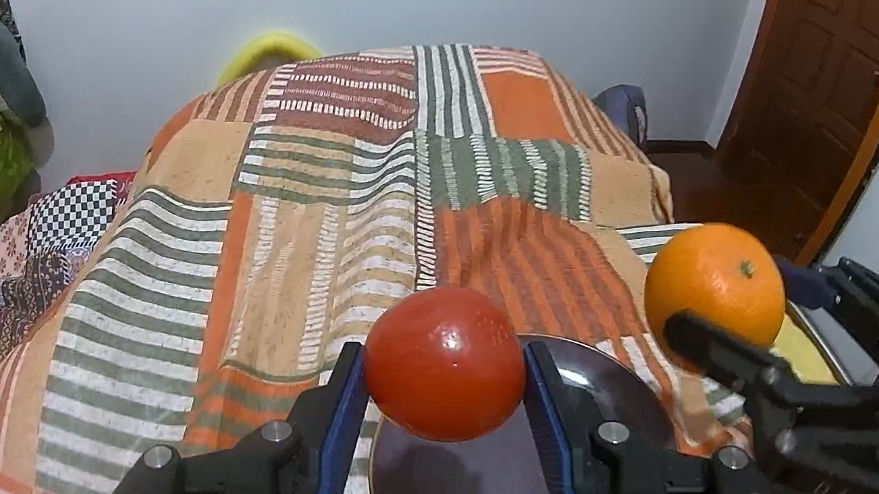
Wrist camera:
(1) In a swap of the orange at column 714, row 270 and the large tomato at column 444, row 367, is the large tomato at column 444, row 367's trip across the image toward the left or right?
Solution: right
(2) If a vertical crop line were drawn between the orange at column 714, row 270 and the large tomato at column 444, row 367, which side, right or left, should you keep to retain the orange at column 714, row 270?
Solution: right
